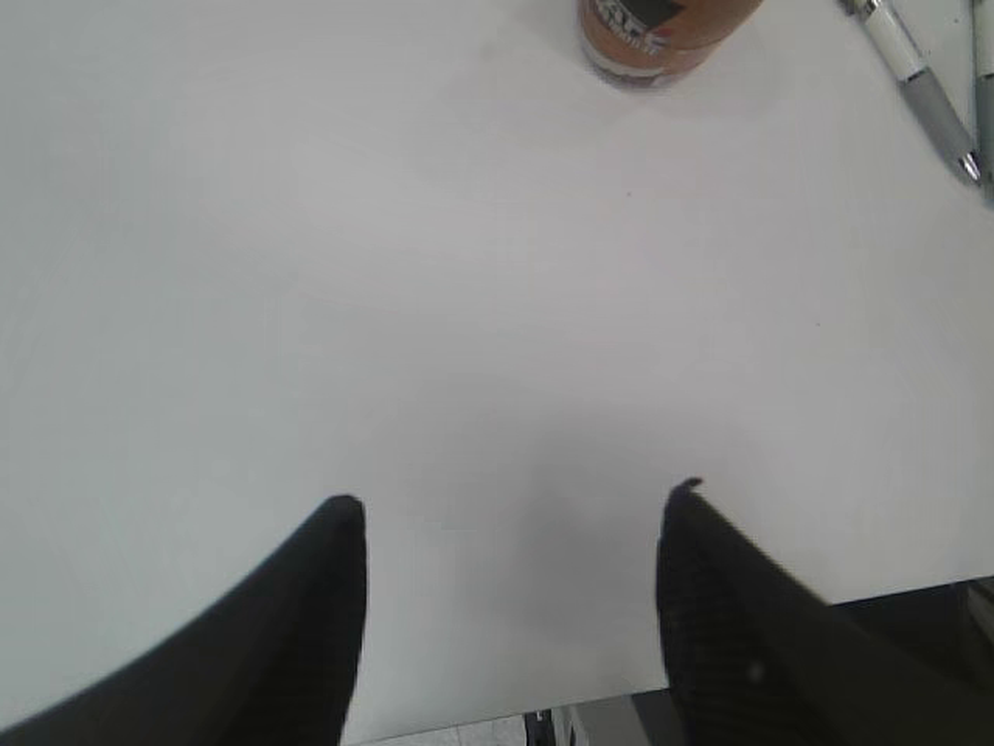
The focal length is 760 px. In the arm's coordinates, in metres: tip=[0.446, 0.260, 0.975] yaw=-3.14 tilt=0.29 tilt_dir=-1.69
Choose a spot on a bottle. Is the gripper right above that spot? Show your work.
Bottle: pixel (643, 42)
Spot straight below the gripper: (488, 379)
Offset right in the image ≈ 0.052 m
Offset up in the image ≈ 0.126 m
Image right, in the arm's axes = (cos(yaw), sin(yaw)) = (cos(-3.14), sin(-3.14)) = (-1.000, -0.002)
Image up, in the arm's axes = (-sin(yaw), cos(yaw)) = (0.002, -1.000)
Move = offset right × image right + offset up × image up = 0.052 × (-1.000, -0.002) + 0.126 × (0.002, -1.000) = (-0.052, -0.126) m
Target = tip + move = (0.446, 0.260) + (-0.052, -0.126) = (0.394, 0.134) m
Length of the move = √((-0.052)² + (-0.126)²) = 0.136 m
Lined up (within 0.02 m)? 0.136 ≥ 0.02, so no
